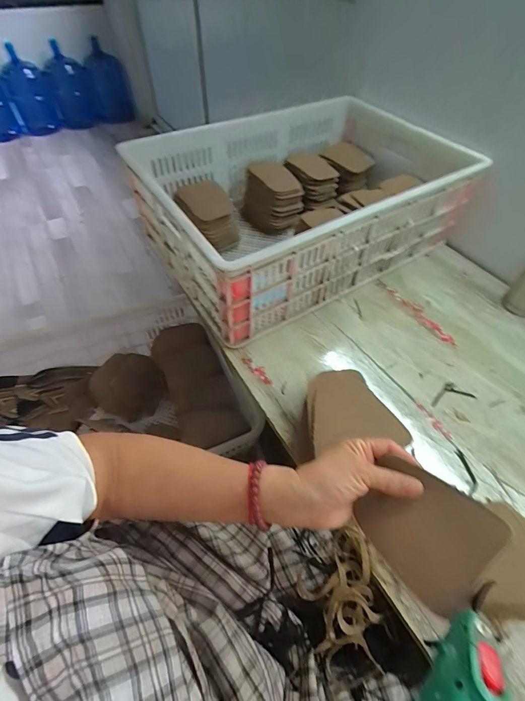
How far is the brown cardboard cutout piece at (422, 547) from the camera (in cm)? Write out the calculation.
Edge pixels: (354, 504), (484, 582)
Physical size ≈ 13.0 cm
Apparent size = sqrt((484 - 354)^2 + (582 - 504)^2) = 152 px
Focal length ≈ 330 px
Depth = focal length * physical size / apparent size = 330 * 13.0 / 152 = 28.2 cm
